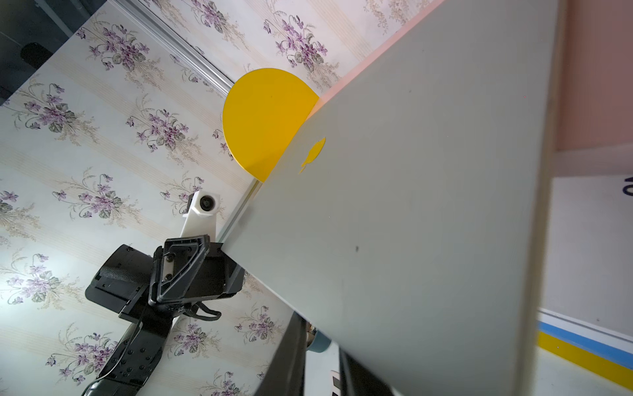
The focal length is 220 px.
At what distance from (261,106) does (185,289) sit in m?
0.301

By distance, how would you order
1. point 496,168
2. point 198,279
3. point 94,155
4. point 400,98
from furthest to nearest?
point 94,155
point 198,279
point 400,98
point 496,168

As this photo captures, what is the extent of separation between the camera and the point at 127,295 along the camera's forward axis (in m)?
0.302

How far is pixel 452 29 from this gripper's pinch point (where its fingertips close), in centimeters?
15.2

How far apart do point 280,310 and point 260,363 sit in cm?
17.4

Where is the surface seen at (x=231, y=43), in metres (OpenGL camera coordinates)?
(-0.212, 0.350, -0.543)

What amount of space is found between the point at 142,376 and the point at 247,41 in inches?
23.92

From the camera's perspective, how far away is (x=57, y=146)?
0.542m

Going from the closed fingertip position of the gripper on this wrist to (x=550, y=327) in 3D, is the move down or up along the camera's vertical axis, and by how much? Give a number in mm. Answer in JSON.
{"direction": "down", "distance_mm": 77}

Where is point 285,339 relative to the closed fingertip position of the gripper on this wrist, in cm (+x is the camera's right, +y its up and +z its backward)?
(-1.2, 0.5, 1.9)

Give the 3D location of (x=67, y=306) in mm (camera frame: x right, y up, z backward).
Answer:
(-631, -257, -556)

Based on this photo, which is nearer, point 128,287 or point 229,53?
point 128,287

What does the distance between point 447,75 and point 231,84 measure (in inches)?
28.71

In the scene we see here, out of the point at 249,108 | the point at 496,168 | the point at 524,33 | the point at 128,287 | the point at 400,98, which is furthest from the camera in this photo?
the point at 249,108

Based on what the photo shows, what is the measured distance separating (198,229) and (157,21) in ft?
2.049

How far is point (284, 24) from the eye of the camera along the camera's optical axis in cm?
42.1

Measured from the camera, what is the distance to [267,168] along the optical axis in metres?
0.413

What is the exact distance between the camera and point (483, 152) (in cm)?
6.0

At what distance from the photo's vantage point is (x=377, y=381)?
0.201ft

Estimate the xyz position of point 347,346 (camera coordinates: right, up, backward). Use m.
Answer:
(0.010, -0.046, -0.072)

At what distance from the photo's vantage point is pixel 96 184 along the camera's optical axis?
57.7 centimetres

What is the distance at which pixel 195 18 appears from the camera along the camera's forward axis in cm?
53.5

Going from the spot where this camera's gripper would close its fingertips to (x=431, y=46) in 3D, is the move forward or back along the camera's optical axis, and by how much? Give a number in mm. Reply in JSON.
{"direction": "forward", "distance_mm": 28}

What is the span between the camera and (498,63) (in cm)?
7.7

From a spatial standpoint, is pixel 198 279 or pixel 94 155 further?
pixel 94 155

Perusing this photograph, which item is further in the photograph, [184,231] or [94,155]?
[94,155]

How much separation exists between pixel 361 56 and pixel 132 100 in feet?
2.040
